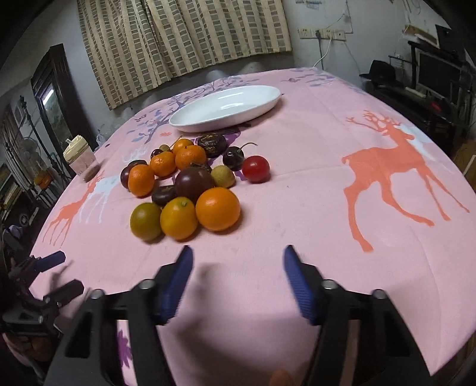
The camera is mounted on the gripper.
> For a person facing the camera, which one is on their right, the jar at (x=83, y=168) or the small orange fruit at (x=217, y=208)?
The jar.
> Measured horizontally, which is nearer the right border of the photo: the jar or the small orange fruit at (x=217, y=208)?
The small orange fruit.
> If the jar and the red cherry tomato at (x=255, y=168) were towed in a line straight toward the camera, would the red cherry tomato at (x=255, y=168) be in front?
Yes.
